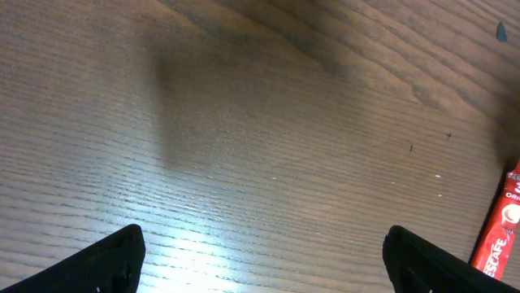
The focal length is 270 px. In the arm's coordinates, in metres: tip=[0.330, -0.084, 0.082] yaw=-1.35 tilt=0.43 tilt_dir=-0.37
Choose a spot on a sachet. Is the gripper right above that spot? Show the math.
Sachet: pixel (500, 236)
Where the gripper would land: (227, 180)
Offset right in the image ~ 0.251 m
Offset up in the image ~ -0.063 m
Image right, in the arm's axes = (cos(yaw), sin(yaw)) = (cos(-1.35), sin(-1.35)) = (0.219, -0.976)
Image up, in the arm's axes = (-sin(yaw), cos(yaw)) = (0.976, 0.219)
Move = offset right * image right + offset up * image up = 0.251 * (0.219, -0.976) + (-0.063) * (0.976, 0.219) = (-0.007, -0.259) m
Target = tip + move = (0.330, -0.084) + (-0.007, -0.259) = (0.323, -0.343) m
Length of the move = sqrt((-0.007)**2 + (-0.259)**2) = 0.259 m
Lined up (within 0.02 m)? 0.259 >= 0.02, so no
